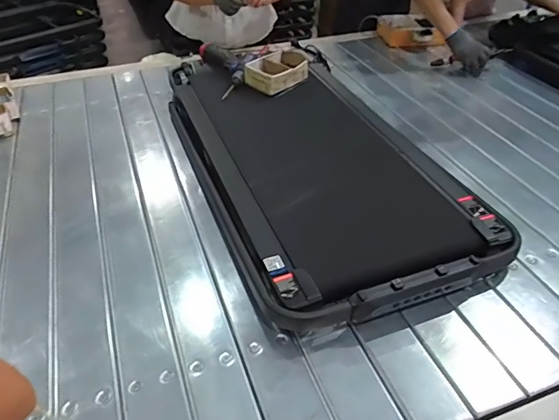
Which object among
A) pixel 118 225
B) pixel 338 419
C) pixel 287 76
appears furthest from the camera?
pixel 287 76

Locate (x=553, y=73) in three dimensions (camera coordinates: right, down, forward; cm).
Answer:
(101.7, -50.7, 171.6)

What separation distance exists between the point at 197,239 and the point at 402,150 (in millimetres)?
554

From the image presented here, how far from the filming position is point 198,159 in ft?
3.912

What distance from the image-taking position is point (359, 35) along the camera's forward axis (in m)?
2.100

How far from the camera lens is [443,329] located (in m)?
0.827

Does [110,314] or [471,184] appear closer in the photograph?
[110,314]

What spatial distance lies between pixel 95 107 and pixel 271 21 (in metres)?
0.990

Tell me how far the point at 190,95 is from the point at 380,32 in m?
1.096

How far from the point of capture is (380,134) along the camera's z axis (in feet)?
4.033

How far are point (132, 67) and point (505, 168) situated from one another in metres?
1.403

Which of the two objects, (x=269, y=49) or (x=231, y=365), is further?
(x=269, y=49)

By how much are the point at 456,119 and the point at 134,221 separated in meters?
1.035

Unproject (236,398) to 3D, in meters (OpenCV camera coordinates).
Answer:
(-0.068, 0.298, 0.724)

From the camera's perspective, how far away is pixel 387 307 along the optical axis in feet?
2.673

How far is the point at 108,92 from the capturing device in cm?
160.9

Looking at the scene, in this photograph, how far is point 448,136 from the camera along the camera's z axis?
1379 mm

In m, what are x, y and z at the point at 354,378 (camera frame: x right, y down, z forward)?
(0.123, 0.278, 0.759)

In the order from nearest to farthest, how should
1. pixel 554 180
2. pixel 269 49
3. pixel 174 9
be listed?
pixel 554 180, pixel 269 49, pixel 174 9

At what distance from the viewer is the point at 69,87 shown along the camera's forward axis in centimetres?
162.1

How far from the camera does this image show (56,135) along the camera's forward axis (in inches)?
56.40

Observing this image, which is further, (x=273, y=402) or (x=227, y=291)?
(x=227, y=291)

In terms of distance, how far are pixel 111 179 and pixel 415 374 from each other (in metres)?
0.885
